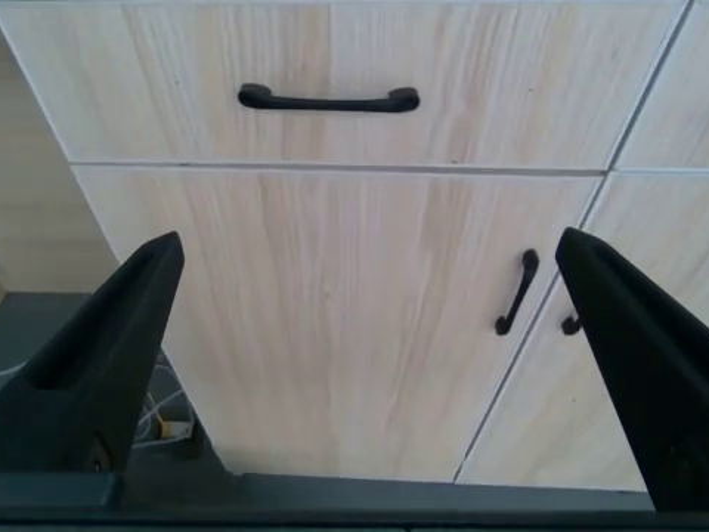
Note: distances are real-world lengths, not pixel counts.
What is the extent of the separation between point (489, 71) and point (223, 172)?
211 millimetres

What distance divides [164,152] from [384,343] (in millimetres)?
323

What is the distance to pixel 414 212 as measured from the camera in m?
0.42

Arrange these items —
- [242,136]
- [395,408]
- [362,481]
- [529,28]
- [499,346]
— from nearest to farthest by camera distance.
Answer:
1. [529,28]
2. [242,136]
3. [499,346]
4. [395,408]
5. [362,481]

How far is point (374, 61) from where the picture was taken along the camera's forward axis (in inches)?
12.68

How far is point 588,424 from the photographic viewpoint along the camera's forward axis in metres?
0.72

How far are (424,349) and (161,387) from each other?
790mm

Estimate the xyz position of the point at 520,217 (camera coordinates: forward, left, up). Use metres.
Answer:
(0.424, -0.143, 0.042)

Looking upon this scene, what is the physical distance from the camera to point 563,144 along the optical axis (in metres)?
0.37

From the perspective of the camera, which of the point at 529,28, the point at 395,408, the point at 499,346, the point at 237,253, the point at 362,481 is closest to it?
the point at 529,28

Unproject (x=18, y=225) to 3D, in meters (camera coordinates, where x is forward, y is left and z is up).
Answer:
(1.136, 0.796, 0.097)

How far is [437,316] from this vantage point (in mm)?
533

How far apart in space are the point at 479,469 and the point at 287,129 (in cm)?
74.5

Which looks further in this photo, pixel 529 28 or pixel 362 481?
pixel 362 481

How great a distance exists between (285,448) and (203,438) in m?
0.32

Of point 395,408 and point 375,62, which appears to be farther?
point 395,408

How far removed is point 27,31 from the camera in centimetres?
30.8

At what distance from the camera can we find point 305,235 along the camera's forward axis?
17.45 inches

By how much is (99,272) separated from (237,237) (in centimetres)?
96.4

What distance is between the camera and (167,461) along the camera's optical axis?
1045 millimetres

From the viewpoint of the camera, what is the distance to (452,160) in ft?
1.25

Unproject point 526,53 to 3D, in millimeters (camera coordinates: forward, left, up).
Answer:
(319, -112, 137)

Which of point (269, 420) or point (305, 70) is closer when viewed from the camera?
point (305, 70)
